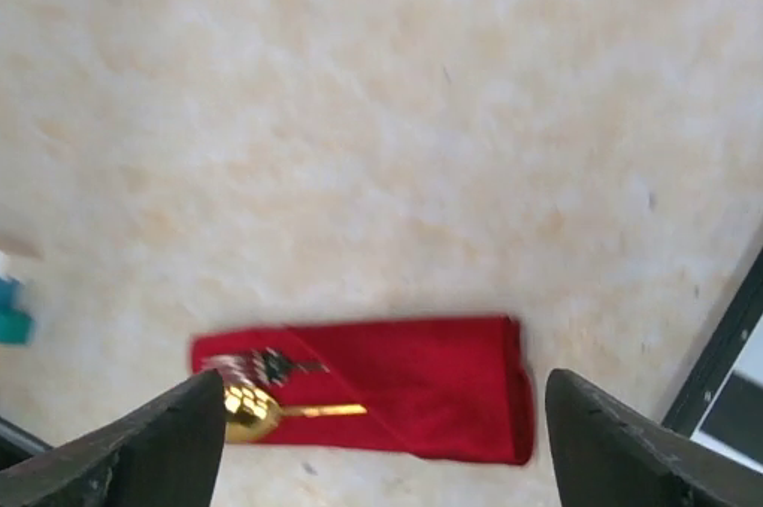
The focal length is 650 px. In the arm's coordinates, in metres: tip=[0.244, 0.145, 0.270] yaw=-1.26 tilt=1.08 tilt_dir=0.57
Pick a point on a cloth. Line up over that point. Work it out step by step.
Cloth: at (435, 375)
Spot straight below the gripper: (576, 384)
Offset right in the image ≈ -0.082 m
Offset up in the image ≈ 0.005 m
Image right, in the arm's axes = (cos(yaw), sin(yaw)) = (cos(-1.26), sin(-1.26)) = (0.306, -0.952)
Image up, in the arm's axes = (-sin(yaw), cos(yaw)) = (0.952, 0.306)
Move = offset right * image right + offset up * image up = -0.082 * (0.306, -0.952) + 0.005 * (0.952, 0.306) = (-0.020, 0.080) m
New position = tip + move = (0.244, 0.145) + (-0.020, 0.080) = (0.224, 0.225) m
Distance to move = sqrt((-0.020)^2 + 0.080^2) = 0.082 m
Already lined up (within 0.02 m)? 0.082 >= 0.02, so no
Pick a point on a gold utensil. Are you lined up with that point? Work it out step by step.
Gold utensil: at (254, 412)
Spot straight below the gripper: (576, 384)
Offset right in the image ≈ -0.220 m
Offset up in the image ≈ -0.020 m
Image right, in the arm's axes = (cos(yaw), sin(yaw)) = (cos(-1.26), sin(-1.26)) = (0.306, -0.952)
Image up, in the arm's axes = (-sin(yaw), cos(yaw)) = (0.952, 0.306)
Move = offset right * image right + offset up * image up = -0.220 * (0.306, -0.952) + (-0.020) * (0.952, 0.306) = (-0.086, 0.203) m
New position = tip + move = (0.244, 0.145) + (-0.086, 0.203) = (0.158, 0.348) m
Distance to move = sqrt((-0.086)^2 + 0.203^2) = 0.220 m
Lined up (within 0.02 m)? 0.220 >= 0.02, so no
